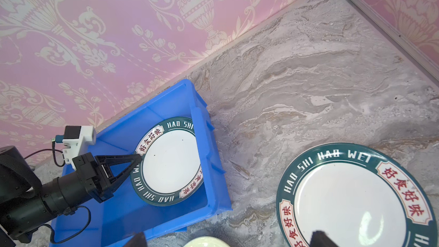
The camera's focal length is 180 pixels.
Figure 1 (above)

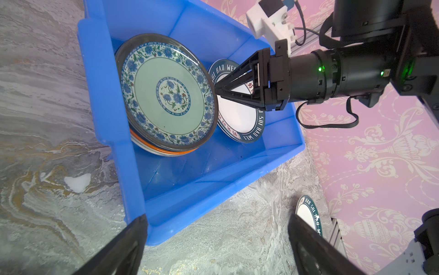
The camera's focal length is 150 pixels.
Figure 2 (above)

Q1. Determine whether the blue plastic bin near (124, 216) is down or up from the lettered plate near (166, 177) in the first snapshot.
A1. down

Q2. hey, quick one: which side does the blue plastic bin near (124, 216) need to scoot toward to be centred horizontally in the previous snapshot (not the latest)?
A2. right

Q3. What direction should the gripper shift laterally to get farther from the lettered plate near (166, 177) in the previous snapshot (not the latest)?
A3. right

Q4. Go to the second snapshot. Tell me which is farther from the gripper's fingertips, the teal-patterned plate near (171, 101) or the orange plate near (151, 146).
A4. the teal-patterned plate

